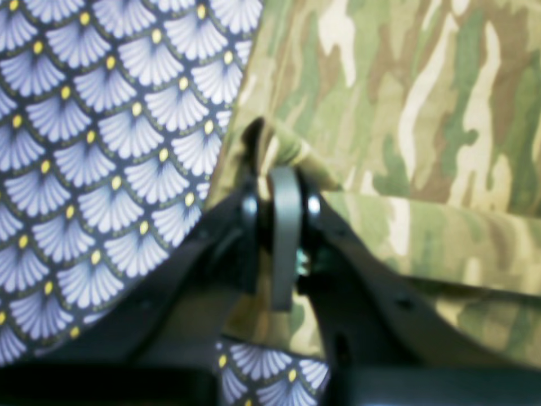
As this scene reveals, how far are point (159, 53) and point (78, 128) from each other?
61mm

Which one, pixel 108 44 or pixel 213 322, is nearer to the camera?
pixel 213 322

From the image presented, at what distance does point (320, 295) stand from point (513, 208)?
0.504ft

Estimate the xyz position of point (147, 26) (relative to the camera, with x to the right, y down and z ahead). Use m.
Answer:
(-0.068, -0.097, 0.170)

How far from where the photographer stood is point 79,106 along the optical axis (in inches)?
6.59

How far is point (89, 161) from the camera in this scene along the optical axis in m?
0.167

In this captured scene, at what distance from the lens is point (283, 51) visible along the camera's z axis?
174mm

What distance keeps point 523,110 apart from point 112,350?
0.231 m

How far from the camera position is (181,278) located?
0.223 ft

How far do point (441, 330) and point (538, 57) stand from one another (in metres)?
0.208

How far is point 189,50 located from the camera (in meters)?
0.171

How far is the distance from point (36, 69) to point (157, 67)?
2.57 inches

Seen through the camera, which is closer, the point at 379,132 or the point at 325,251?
the point at 325,251

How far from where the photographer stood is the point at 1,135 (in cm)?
16.5

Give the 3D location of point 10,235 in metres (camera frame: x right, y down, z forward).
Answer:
(-0.140, 0.018, 0.164)

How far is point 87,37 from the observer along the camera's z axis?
168mm

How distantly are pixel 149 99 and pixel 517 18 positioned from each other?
0.222 meters

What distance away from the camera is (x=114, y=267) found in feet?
0.545

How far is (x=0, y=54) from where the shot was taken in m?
0.166

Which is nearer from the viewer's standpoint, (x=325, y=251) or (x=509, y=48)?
(x=325, y=251)

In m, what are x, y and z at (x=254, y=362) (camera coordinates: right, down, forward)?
(-0.009, 0.087, 0.167)
